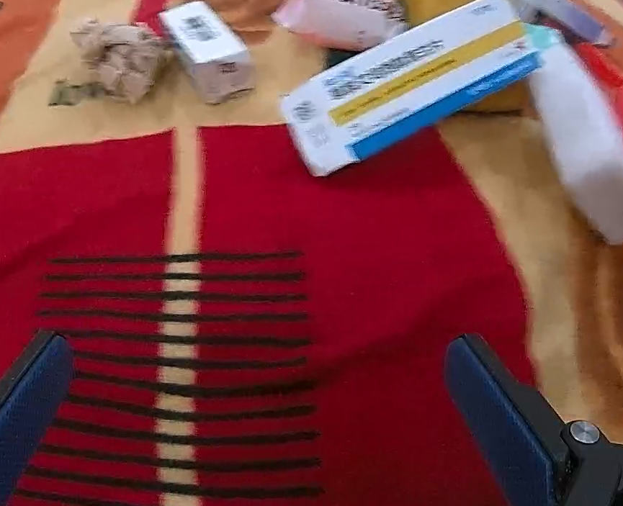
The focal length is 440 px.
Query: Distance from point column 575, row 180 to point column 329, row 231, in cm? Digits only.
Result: 10.4
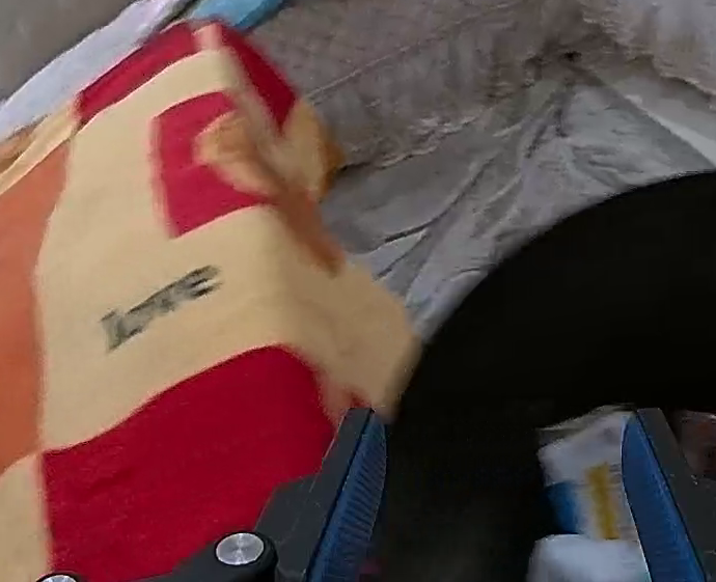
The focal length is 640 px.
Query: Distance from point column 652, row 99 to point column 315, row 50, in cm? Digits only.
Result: 56.6
